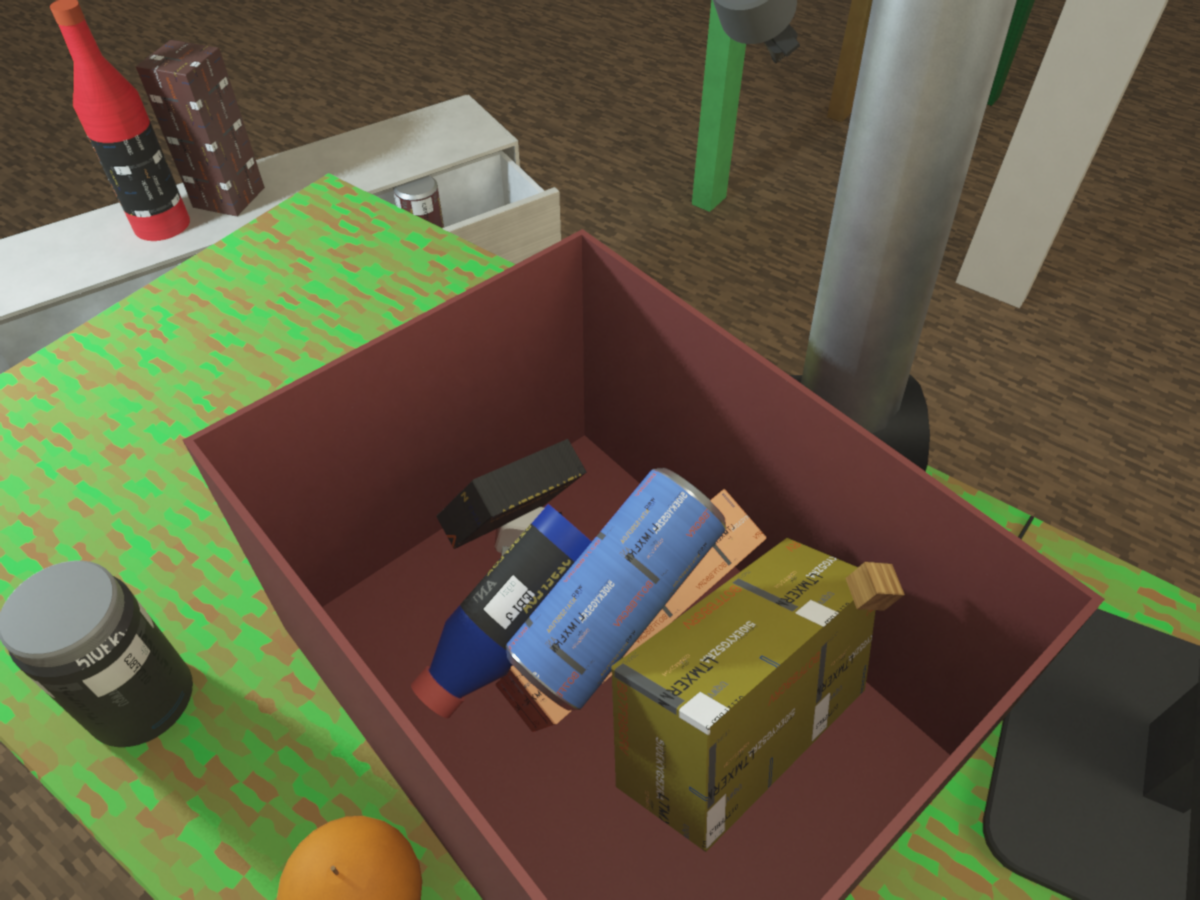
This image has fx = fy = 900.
From the camera's point of view, is the spot at pixel x=703, y=140 or the jar at x=96, y=653 farther away?
The spot at pixel x=703, y=140 is farther.
camera to the can at x=616, y=589 longer than camera to the box at x=510, y=493? Reply YES or NO.
NO.
Depth reading at the cube at x=874, y=586?
Depth: 50.0 centimeters.
Of the spot at pixel x=812, y=75 and the spot at pixel x=665, y=210, which one is farther from the camera?
The spot at pixel x=812, y=75 is further away.
Depth reading at the spot at pixel x=120, y=683?
About 56.3 centimeters.
Check if the spot at pixel x=192, y=379 is closer to camera than the spot at pixel x=717, y=375. Reply YES or NO.
NO.
How far away from the viewer does the spot at pixel x=830, y=274 sit?
56.5 centimeters or so.
